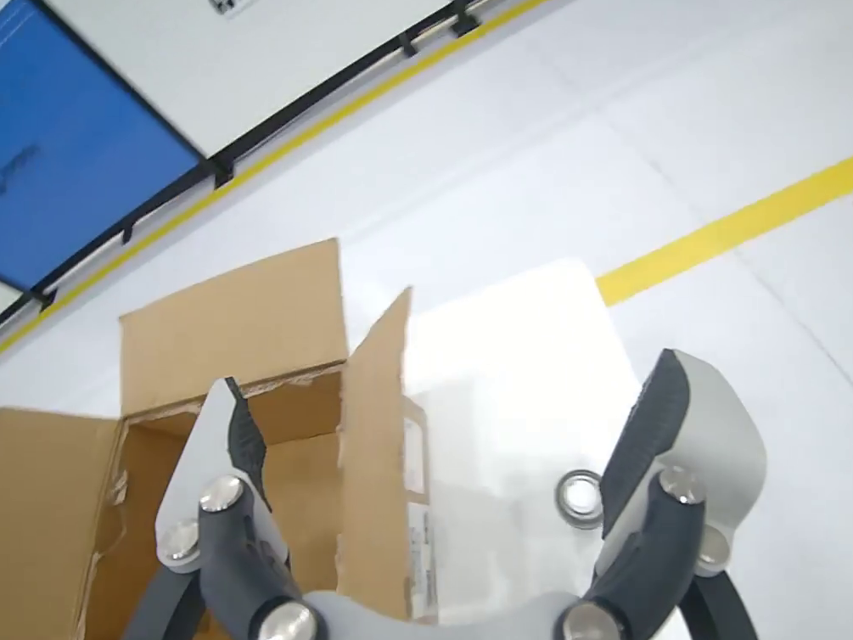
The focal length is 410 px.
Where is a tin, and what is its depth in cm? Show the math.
Pixel: (578, 495)
Edges: (578, 469), (578, 528)
Size in the image = 528 − 469 = 59 px
True size ≈ 5.1 cm
Depth = focal length × true size ÷ size in the image = 410 × 5.1 ÷ 59 = 35.4 cm
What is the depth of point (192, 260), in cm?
190.2
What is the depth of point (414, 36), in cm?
199.3
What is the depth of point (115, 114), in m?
1.80
